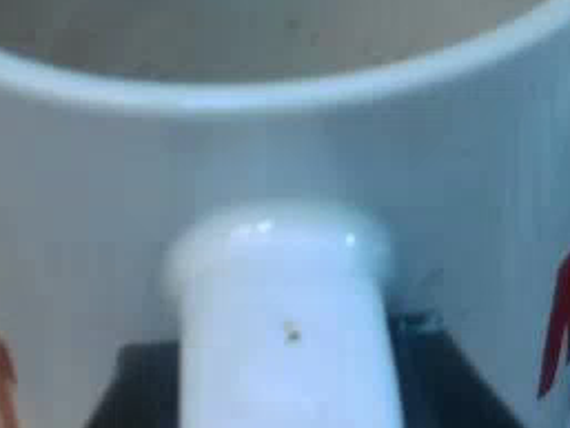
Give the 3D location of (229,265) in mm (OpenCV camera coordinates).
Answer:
(-4, 4, 107)

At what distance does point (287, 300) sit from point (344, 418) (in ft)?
0.040

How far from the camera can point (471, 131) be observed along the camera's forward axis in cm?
11.2

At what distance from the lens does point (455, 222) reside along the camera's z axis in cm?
11.9

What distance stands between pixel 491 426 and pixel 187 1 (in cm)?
10.2

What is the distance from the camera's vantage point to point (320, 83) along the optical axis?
4.14 inches

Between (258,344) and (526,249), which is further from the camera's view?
(526,249)

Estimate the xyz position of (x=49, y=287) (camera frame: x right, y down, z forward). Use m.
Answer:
(-0.021, 0.007, 0.124)

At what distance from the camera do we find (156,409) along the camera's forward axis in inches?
3.74

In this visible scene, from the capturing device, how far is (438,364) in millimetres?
100

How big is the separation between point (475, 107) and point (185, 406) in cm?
3.5

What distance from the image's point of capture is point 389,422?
0.095 meters

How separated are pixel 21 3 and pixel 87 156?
0.191 ft

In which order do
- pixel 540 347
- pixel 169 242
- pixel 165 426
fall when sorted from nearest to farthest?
pixel 165 426
pixel 169 242
pixel 540 347

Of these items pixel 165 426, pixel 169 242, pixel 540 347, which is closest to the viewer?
pixel 165 426

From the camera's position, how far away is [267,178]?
0.109m

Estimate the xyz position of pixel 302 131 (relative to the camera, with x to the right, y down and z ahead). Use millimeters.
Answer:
(1, -6, 106)

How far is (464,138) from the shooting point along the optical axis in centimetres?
11.2

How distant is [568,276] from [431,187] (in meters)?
0.037

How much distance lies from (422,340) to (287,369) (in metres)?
0.012

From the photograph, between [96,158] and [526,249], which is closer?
[96,158]

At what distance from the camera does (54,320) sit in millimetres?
128
